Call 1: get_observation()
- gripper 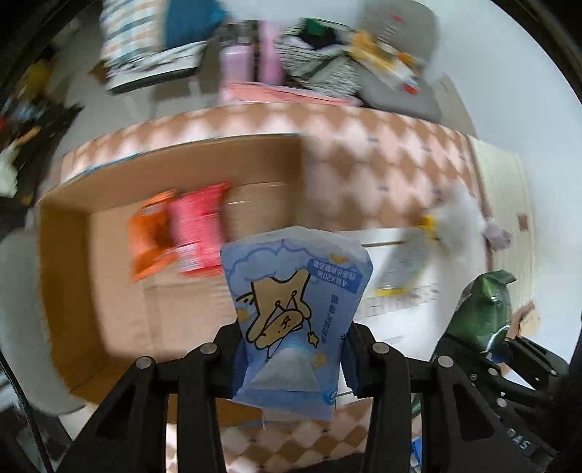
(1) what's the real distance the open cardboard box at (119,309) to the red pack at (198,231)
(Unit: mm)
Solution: ~174 millimeters
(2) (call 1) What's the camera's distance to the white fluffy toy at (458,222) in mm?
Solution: ~318 millimeters
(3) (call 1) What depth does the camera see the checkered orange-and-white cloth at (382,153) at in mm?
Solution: ~308 millimeters
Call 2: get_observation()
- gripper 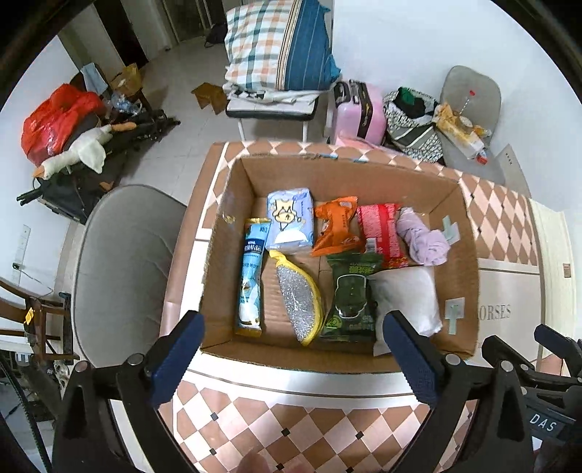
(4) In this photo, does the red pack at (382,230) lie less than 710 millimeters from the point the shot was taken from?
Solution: Yes
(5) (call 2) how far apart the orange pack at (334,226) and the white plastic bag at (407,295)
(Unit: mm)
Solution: ~129 millimeters
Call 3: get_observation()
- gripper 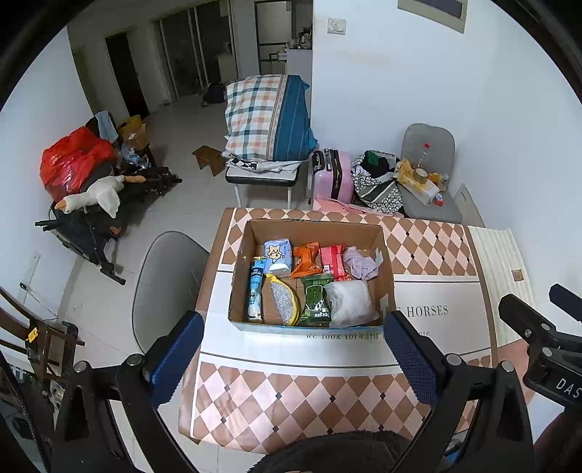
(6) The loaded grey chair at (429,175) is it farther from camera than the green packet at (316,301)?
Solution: Yes
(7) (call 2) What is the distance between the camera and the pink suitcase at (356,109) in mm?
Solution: ~743 millimeters
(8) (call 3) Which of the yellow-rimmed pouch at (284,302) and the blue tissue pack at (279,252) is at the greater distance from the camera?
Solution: The blue tissue pack
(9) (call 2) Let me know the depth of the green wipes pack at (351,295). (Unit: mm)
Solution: ~269 millimeters
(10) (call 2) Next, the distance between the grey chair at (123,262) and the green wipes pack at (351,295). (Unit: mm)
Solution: ~351 millimeters
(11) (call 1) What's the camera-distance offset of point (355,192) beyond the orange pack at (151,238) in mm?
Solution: ~86 millimeters
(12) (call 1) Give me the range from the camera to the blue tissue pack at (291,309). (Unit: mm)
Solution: ~89 millimeters
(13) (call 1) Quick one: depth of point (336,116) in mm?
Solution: ~297 millimeters
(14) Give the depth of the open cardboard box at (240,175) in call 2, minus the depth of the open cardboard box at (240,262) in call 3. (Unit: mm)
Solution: -181 millimeters
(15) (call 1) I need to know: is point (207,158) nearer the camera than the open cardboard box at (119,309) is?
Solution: Yes
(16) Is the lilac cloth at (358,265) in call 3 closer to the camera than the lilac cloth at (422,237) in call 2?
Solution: No
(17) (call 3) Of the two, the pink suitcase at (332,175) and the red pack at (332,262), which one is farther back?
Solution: The pink suitcase
